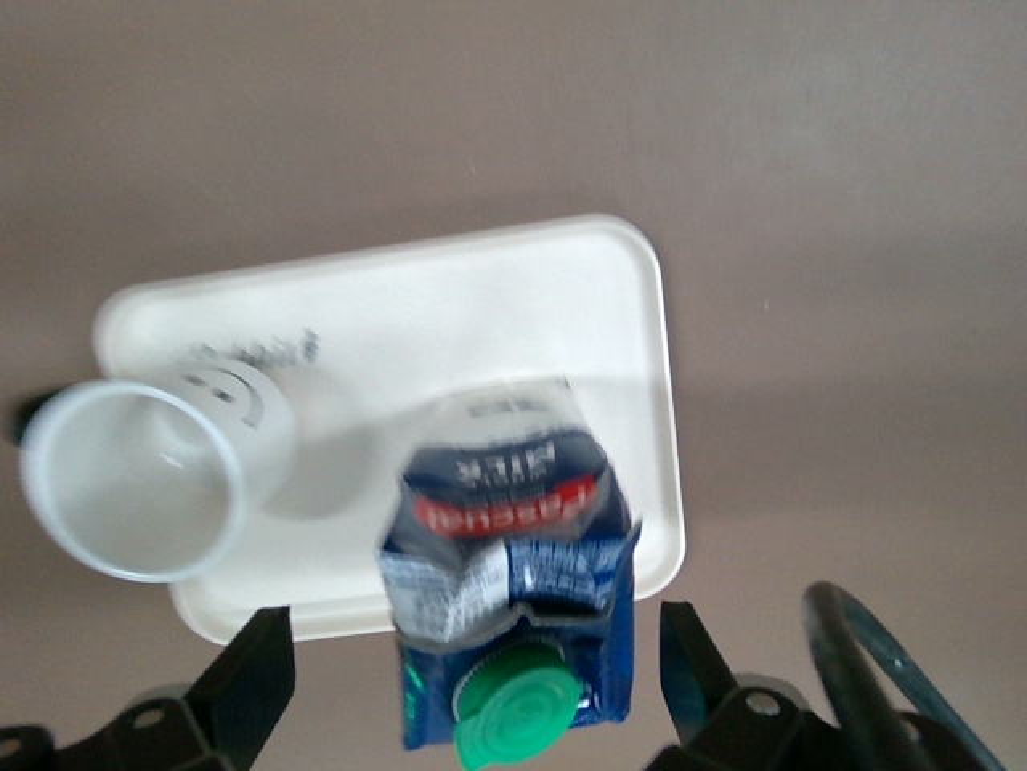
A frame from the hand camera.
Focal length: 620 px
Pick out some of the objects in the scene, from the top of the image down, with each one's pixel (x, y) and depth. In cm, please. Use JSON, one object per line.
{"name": "white tray", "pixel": [360, 342], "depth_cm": 33.6}
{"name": "white mug", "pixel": [156, 477], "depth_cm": 31.7}
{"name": "blue milk carton", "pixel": [506, 551], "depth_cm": 16.9}

